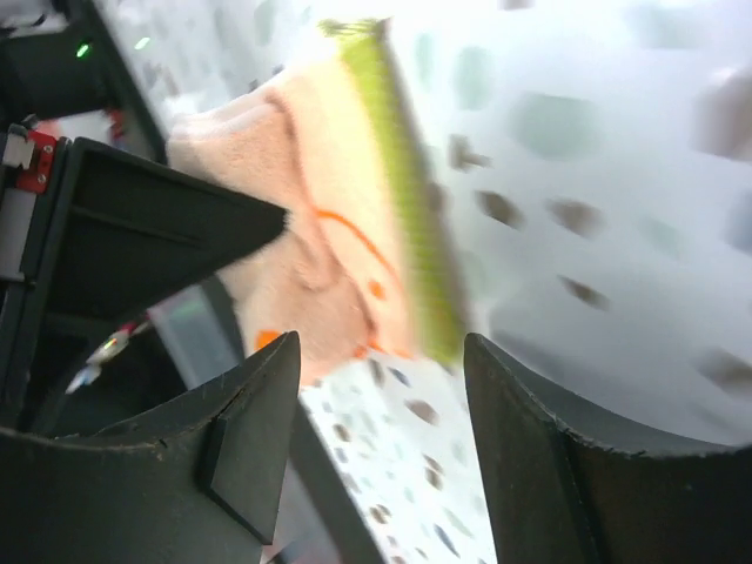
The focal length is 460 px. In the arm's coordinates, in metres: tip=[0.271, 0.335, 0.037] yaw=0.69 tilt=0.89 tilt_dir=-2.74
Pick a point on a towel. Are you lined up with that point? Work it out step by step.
Towel: pixel (299, 146)
Where the gripper would land if lowered straight down: (441, 309)
Offset right in the picture ≈ -0.076 m
Offset up in the picture ≈ 0.038 m
Picture right, in the arm's axes = (cos(yaw), sin(yaw)) = (cos(0.69), sin(0.69)) = (0.771, 0.637)
Picture up, in the arm's axes = (-sin(yaw), cos(yaw)) = (-0.637, 0.771)
Move = offset right * picture right + offset up * picture up = -0.076 * (0.771, 0.637) + 0.038 * (-0.637, 0.771) = (-0.083, -0.019) m
Target = tip + move = (0.271, 0.335) + (-0.083, -0.019) = (0.188, 0.316) m
Distance to move = sqrt((-0.083)^2 + (-0.019)^2) = 0.085 m
Lined up (within 0.02 m)? 0.085 >= 0.02, so no
